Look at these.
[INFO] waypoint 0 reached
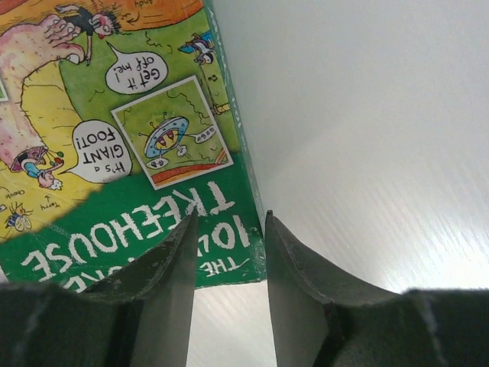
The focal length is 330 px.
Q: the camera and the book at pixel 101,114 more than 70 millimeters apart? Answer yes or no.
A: Yes
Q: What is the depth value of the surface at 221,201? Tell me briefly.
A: I'd say 144 millimeters.
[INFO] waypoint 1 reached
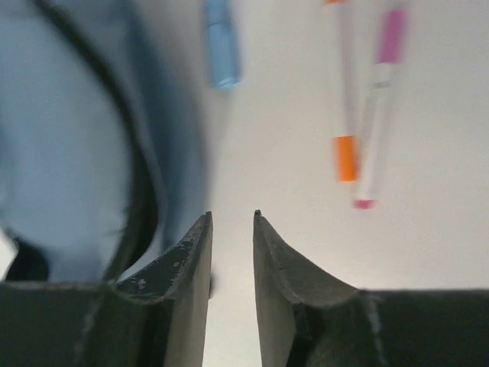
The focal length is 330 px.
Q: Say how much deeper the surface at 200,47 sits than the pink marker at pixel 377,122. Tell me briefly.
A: Looks like 65 millimeters.
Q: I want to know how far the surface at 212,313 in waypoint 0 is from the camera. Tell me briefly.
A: It's roughly 207 millimeters from the lens.
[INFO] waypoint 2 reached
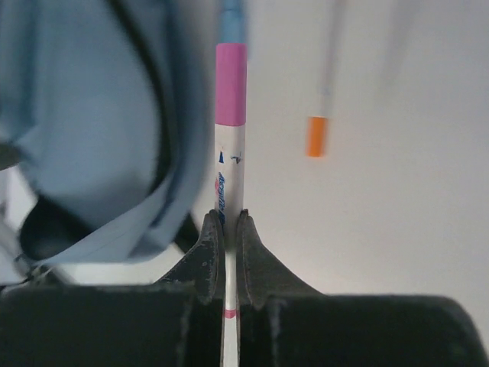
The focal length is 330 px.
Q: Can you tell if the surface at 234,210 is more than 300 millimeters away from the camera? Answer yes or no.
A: No
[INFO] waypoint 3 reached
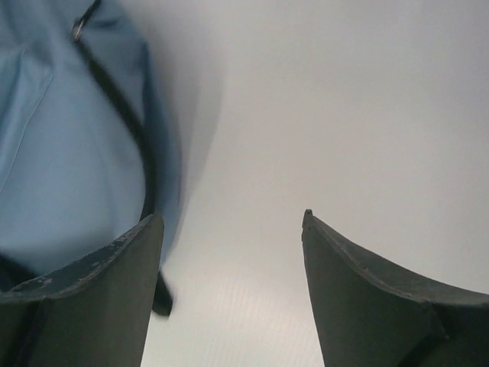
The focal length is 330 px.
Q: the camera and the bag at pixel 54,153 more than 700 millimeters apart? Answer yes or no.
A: No
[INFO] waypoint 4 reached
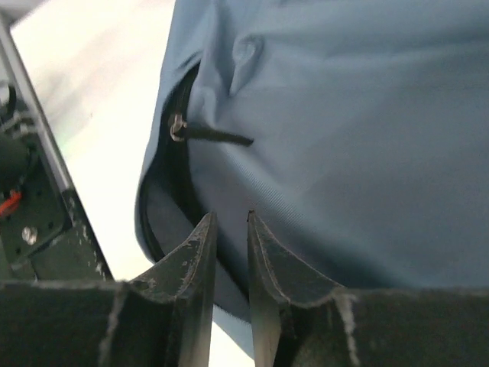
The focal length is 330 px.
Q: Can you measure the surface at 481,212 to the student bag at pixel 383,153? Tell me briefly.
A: Roughly 56 millimeters.
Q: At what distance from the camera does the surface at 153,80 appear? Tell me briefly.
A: 342 millimeters.
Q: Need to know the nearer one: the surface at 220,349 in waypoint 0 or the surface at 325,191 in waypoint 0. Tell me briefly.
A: The surface at 325,191 in waypoint 0 is nearer the lens.
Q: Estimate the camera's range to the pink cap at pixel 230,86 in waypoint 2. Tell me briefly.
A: 121 millimeters or so.
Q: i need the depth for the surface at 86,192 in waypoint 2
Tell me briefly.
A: Around 377 millimeters.
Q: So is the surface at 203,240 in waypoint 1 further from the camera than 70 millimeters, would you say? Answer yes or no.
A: Yes
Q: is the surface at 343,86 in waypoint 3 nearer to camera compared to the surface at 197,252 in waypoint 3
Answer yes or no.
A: Yes
